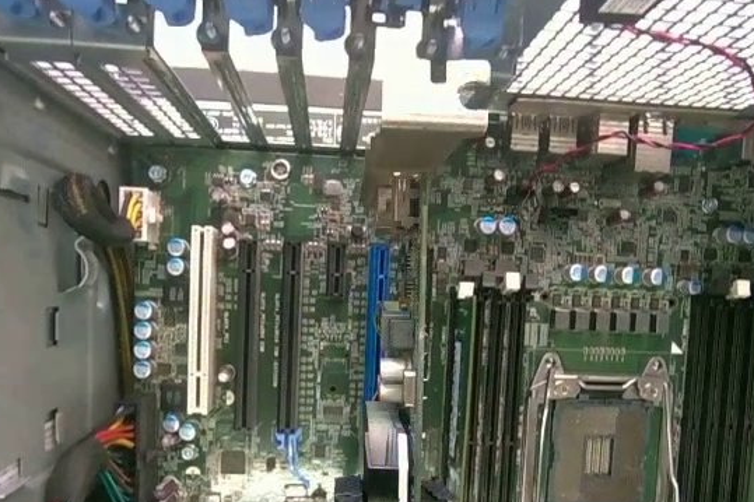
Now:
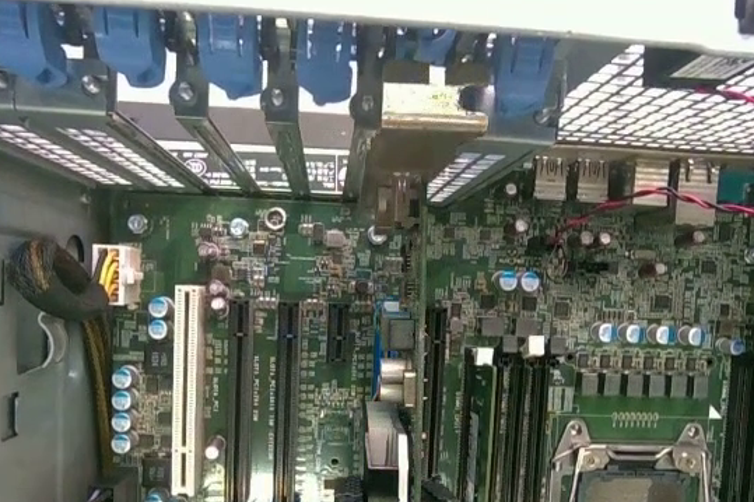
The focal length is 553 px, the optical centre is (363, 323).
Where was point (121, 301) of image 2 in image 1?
[144, 237]
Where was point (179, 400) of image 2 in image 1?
[194, 329]
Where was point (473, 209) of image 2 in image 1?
[457, 162]
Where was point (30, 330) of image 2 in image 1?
[67, 256]
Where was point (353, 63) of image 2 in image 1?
[347, 7]
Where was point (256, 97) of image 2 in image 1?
[268, 35]
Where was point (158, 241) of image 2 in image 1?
[176, 189]
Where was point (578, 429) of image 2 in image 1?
[553, 363]
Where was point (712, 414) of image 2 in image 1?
[674, 350]
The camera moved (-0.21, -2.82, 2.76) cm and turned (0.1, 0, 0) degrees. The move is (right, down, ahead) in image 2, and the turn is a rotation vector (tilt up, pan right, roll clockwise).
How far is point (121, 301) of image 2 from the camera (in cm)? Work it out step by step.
Same point in image 1: (144, 237)
Lens distortion: small
Corrected for the turn = (144, 237) rotated by (-0.1, 0, 0) degrees = (144, 238)
Parallax in y = 238 − 301 = -63 px
Pixels from centre = 238 − 323 = -85 px
Depth = (focal length × move down − pixels from centre × move ahead) / parallax = (553 × (-2.82) − (-85) × 2.76) / (-63) = (-1559.46 − (-234.6)) / (-63) = -1324.86 / (-63) = 21.0 cm
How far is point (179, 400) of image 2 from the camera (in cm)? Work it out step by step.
Same point in image 1: (194, 329)
Lens distortion: small
Corrected for the turn = (194, 329) rotated by (-0.1, 0, 0) degrees = (194, 330)
Parallax in y = 330 − 400 = -70 px
Pixels from centre = 330 − 323 = 7 px
Depth = (focal length × move down − pixels from centre × move ahead) / parallax = (553 × (-2.82) − 7 × 2.76) / (-70) = (-1559.46 − 19.32) / (-70) = -1578.78 / (-70) = 22.6 cm
